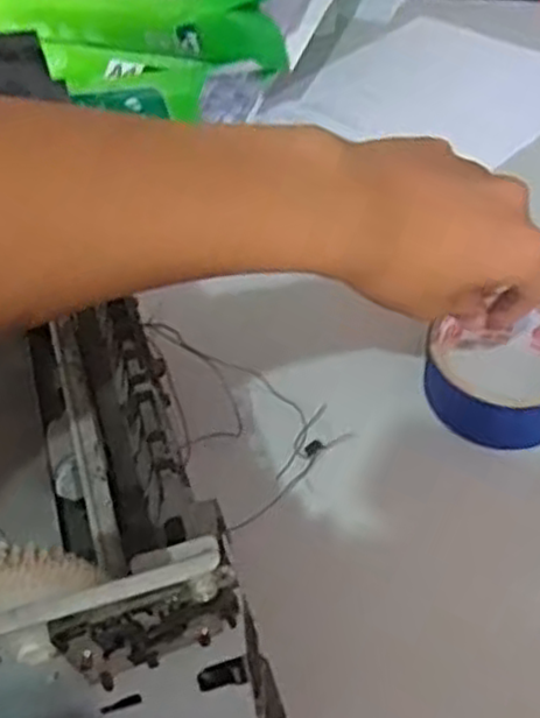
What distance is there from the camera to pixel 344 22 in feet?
2.786

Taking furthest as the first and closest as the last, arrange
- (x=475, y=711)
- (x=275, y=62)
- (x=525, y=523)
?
1. (x=275, y=62)
2. (x=525, y=523)
3. (x=475, y=711)

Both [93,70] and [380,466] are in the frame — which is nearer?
[380,466]

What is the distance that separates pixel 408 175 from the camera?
322mm

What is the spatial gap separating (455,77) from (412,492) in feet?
1.540

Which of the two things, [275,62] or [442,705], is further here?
[275,62]

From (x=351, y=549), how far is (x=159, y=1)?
0.447 meters

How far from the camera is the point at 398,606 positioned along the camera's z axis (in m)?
0.382

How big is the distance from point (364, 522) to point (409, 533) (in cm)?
2.4

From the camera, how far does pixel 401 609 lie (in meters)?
0.381

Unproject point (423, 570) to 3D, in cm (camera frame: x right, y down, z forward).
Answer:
(7.6, 10.4, 39.6)

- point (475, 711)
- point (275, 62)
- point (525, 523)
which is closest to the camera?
point (475, 711)

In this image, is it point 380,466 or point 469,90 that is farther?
point 469,90

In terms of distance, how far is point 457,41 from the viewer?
2.641 feet

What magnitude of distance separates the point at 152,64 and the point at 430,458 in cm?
40.7

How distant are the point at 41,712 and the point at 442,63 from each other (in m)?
0.712

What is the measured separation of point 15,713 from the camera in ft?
0.622

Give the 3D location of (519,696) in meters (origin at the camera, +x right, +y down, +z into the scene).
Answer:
(0.110, 0.148, 0.350)

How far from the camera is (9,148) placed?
0.692 feet

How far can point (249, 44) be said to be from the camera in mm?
658

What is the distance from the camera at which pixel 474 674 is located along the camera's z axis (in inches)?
14.16

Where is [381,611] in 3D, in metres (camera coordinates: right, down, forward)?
(0.053, 0.119, 0.379)

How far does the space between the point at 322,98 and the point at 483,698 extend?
0.537 meters
